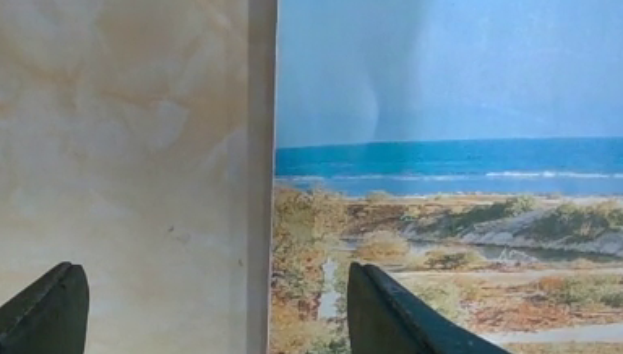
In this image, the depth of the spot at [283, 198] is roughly 16.9 cm.
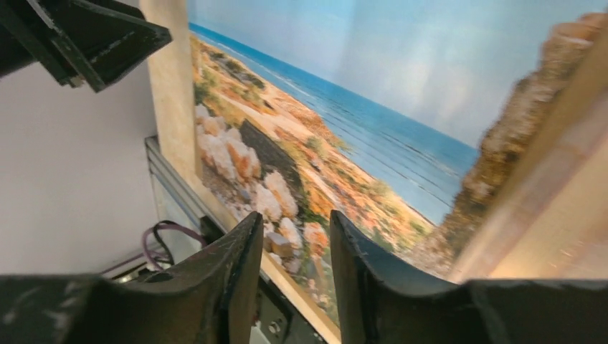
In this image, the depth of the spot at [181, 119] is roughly 40.1 cm.
